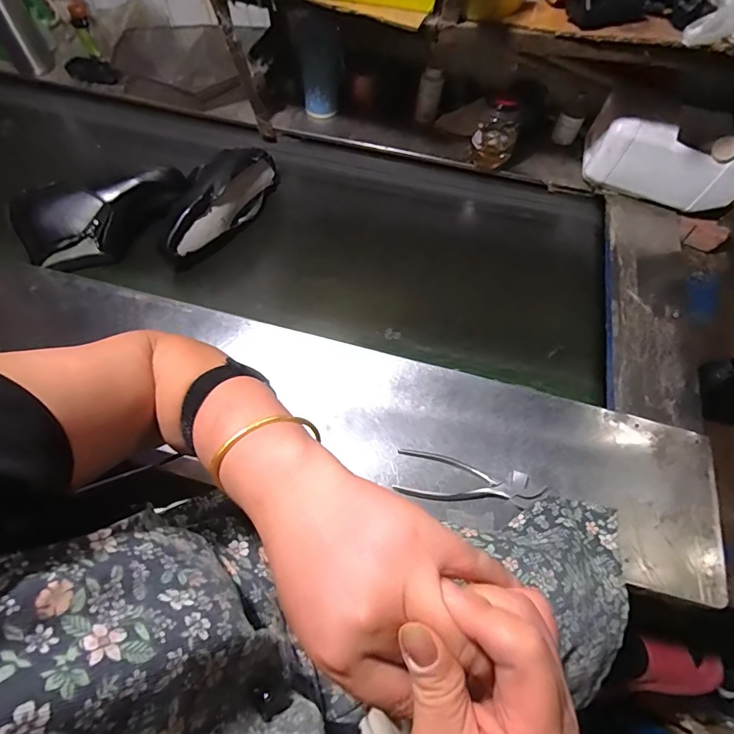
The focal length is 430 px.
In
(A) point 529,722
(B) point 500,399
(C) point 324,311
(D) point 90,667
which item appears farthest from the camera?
(C) point 324,311

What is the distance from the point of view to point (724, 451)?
0.684 meters

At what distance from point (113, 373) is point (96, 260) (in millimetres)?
563

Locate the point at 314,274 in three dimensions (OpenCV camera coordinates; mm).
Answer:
(-96, -168, 789)

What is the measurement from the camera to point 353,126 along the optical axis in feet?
3.047

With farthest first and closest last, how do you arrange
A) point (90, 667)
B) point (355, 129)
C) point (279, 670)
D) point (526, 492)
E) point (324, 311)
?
point (355, 129) → point (324, 311) → point (526, 492) → point (279, 670) → point (90, 667)

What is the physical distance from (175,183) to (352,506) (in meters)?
0.770

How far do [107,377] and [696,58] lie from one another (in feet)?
2.777

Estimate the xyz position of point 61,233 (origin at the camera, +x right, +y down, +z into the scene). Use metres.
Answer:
(-0.502, -0.219, 0.713)

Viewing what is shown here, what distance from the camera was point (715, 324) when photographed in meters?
0.845

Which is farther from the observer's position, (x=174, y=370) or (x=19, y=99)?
(x=19, y=99)

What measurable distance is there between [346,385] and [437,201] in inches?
16.86

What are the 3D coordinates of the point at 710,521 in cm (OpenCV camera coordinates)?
(43.8, 19.8, 55.4)

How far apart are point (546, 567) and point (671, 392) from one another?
394 mm

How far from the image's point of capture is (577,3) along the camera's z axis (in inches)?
25.66

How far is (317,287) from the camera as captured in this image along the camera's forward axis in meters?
0.778

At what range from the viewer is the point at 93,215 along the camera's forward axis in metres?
0.735

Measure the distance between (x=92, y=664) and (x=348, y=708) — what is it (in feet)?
1.012

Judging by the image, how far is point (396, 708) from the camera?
0.194 meters

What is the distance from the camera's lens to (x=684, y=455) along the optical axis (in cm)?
59.1

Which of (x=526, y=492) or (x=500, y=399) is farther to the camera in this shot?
(x=500, y=399)

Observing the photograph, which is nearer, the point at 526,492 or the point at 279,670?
the point at 279,670

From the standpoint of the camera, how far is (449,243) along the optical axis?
78.0cm
